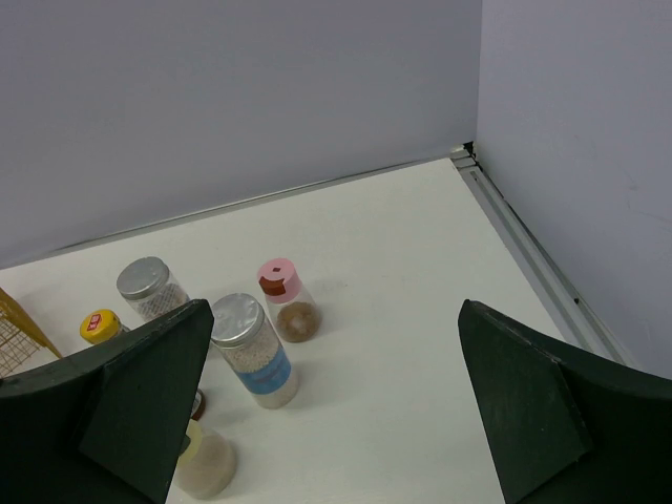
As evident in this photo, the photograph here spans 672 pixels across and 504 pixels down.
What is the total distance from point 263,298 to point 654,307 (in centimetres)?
46.9

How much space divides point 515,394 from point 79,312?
726 millimetres

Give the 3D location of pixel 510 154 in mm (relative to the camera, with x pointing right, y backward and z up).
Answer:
(283, -652, 151)

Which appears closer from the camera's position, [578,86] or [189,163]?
[578,86]

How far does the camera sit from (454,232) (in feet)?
2.04

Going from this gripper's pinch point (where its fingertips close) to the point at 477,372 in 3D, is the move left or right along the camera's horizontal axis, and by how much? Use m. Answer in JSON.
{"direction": "right", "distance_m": 0.045}

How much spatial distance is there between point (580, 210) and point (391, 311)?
0.27 meters

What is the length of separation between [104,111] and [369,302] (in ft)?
1.70

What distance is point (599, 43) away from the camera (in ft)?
1.33

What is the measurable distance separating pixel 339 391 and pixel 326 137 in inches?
17.91

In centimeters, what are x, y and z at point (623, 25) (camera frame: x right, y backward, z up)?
(26.4, -37.1, 20.4)

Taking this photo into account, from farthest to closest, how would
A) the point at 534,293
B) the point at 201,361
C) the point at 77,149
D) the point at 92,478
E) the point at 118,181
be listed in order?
the point at 118,181 → the point at 77,149 → the point at 534,293 → the point at 201,361 → the point at 92,478

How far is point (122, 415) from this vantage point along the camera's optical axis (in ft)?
0.30

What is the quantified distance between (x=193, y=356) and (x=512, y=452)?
9.6 centimetres

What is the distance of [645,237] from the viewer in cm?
40.8

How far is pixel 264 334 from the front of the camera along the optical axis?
0.41m

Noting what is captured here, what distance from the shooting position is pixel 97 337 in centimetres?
36.6

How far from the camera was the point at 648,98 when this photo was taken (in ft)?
1.19

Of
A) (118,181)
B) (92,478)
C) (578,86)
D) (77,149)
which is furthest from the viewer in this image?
(118,181)

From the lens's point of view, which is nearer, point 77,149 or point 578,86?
point 578,86

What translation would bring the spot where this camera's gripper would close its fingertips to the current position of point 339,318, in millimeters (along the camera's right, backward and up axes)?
(10, -404, -70)

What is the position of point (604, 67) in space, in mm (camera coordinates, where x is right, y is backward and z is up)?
(270, -406, 182)

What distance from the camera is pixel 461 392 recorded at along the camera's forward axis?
1.479 feet

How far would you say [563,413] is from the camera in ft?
0.26

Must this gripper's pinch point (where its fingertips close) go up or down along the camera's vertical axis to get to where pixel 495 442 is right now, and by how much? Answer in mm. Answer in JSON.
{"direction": "down", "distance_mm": 33}

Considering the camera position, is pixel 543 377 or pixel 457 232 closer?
pixel 543 377

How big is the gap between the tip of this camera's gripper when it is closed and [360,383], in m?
0.36
